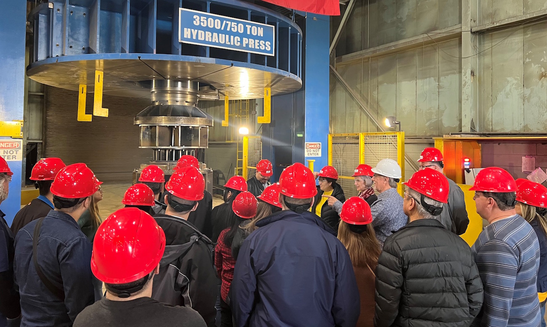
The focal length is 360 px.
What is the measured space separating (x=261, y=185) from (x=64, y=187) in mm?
3541

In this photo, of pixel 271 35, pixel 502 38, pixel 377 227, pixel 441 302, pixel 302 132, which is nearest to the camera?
pixel 441 302

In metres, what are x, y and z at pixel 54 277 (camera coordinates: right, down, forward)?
(-1.23, 0.64, 2.02)

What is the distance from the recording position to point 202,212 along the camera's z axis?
162 inches

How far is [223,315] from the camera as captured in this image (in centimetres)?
316

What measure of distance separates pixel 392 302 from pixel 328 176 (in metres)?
2.79

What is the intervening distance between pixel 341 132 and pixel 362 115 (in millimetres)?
1211

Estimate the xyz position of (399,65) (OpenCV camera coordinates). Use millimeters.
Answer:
(3935, -3065, 11281)

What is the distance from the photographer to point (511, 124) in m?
8.70

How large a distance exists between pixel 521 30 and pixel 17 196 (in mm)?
10459

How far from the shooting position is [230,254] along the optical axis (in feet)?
9.63

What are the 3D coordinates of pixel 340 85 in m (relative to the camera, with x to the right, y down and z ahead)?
(2.49, -2.89, 13.42)

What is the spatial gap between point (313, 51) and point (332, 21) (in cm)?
716

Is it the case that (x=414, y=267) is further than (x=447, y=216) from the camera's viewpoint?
No

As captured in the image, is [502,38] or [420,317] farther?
[502,38]

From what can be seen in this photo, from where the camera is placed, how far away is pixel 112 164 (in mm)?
14875

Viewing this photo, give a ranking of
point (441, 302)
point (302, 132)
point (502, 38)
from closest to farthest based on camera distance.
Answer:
point (441, 302), point (302, 132), point (502, 38)

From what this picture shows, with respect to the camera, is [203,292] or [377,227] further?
[377,227]

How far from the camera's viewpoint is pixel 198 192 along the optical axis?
2.79m

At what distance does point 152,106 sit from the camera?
572cm

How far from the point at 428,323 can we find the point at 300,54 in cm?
520

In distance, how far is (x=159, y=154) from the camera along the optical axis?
19.0 ft

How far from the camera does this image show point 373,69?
12.2 m
